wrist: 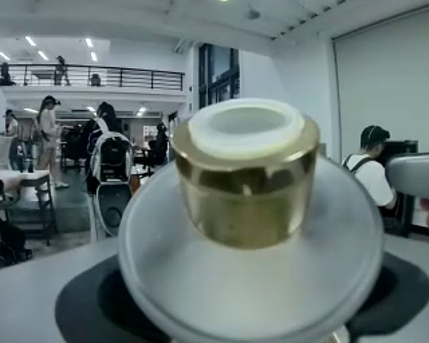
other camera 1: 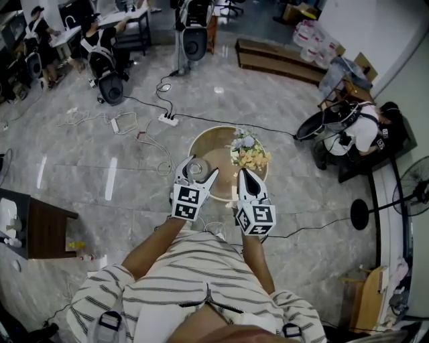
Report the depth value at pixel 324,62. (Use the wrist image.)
8 feet.
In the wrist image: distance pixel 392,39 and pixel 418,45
1 foot.
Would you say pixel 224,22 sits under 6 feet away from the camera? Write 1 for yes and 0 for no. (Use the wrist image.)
0
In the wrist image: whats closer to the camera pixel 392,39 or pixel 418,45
Pixel 418,45.
